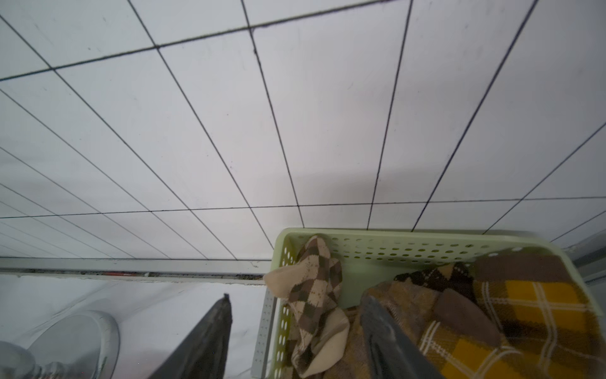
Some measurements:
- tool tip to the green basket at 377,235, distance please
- 7.4 inches
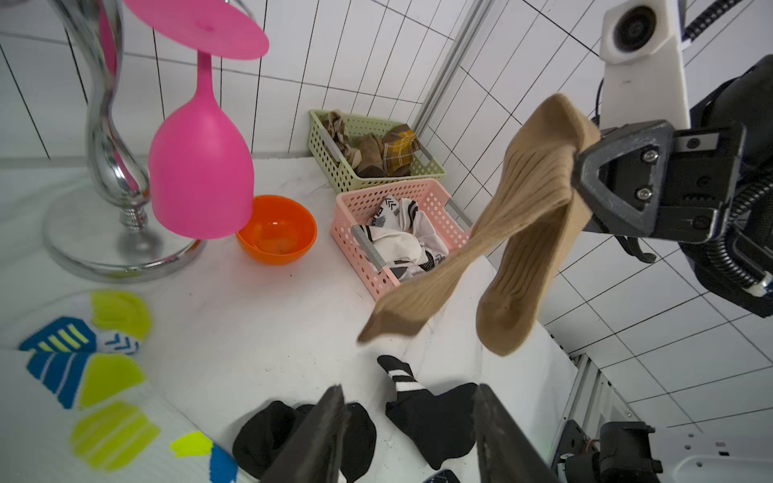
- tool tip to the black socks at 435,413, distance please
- 12.6 inches
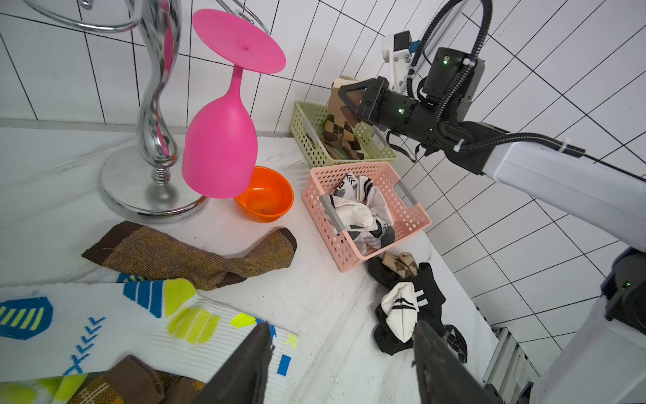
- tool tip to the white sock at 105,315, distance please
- 12.0 inches
